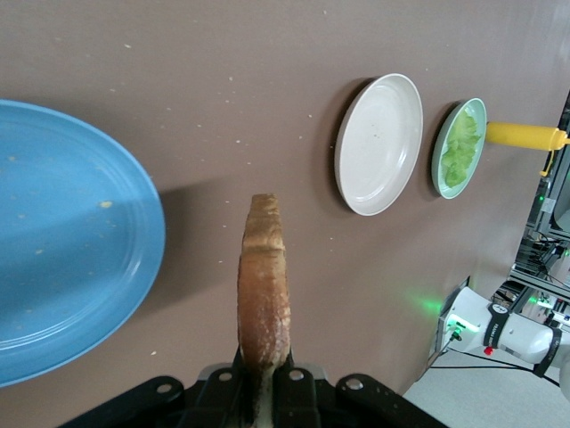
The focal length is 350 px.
For the slice at 264,283 versus point 125,145, closer to the camera is the slice at 264,283.
Taking depth into account, point 438,278 and the slice at 264,283 are eight hundred ninety-three millimetres apart.
Point 231,98 sits three hundred twenty-nine millimetres from the camera.
The depth at point 389,169 is five hundred forty-five millimetres.
